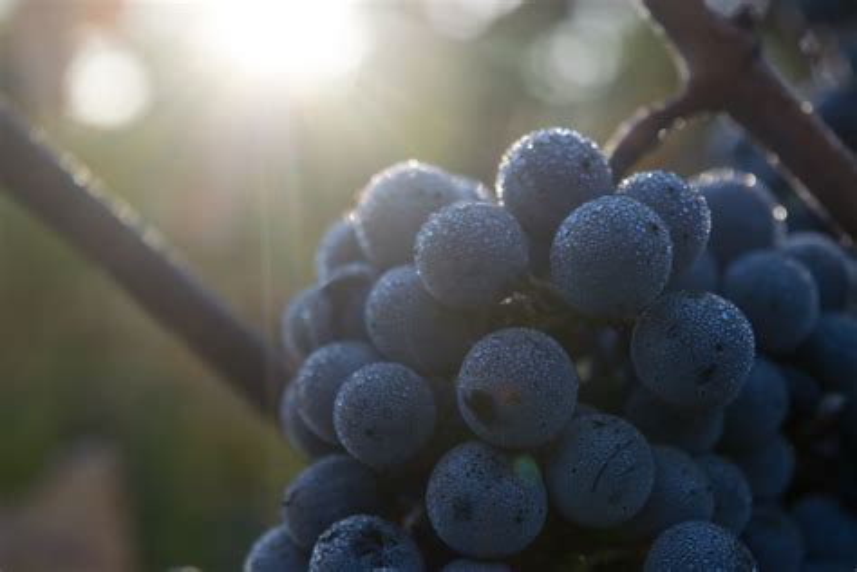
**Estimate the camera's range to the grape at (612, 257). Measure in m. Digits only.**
0.175

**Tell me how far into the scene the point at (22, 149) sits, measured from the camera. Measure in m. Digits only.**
0.219

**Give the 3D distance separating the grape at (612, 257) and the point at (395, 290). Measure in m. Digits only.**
0.028

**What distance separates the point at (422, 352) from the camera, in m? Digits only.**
0.188

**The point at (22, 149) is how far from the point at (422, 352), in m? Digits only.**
0.068

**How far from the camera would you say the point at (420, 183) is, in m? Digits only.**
0.199

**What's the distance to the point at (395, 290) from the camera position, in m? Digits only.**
0.189

